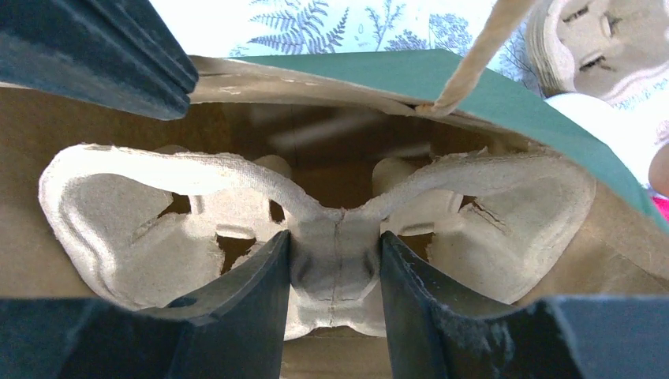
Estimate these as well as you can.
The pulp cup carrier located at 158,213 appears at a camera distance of 15.5 centimetres.
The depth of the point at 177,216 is 16.4 centimetres.
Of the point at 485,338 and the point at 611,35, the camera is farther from the point at 611,35.
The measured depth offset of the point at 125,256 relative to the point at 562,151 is 3.1 centimetres.
